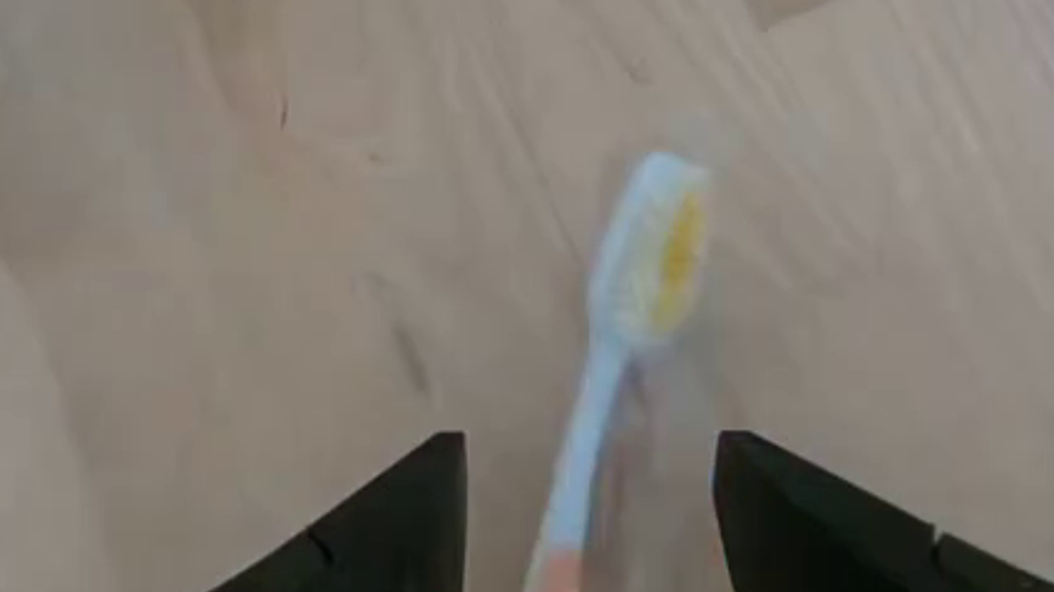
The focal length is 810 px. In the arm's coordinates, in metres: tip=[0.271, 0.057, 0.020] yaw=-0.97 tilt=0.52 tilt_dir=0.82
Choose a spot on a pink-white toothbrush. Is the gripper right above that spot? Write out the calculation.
Pink-white toothbrush: at (622, 346)
Where the gripper would land: (594, 459)
Gap right in the image ≈ 0.006 m
Gap up in the image ≈ 0.019 m
Image right, in the arm's axes = (cos(yaw), sin(yaw)) = (cos(-0.97), sin(-0.97)) = (0.565, -0.825)
Image up, in the arm's axes = (-sin(yaw), cos(yaw)) = (0.825, 0.565)
Move = gap right * image right + gap up * image up = 0.006 * (0.565, -0.825) + 0.019 * (0.825, 0.565) = (0.019, 0.006) m
New position = tip + move = (0.271, 0.057) + (0.019, 0.006) = (0.290, 0.063) m
Length of the move = sqrt(0.019^2 + 0.006^2) = 0.01992 m
Lined up (within 0.02 m)? 0.01992 < 0.02, so yes
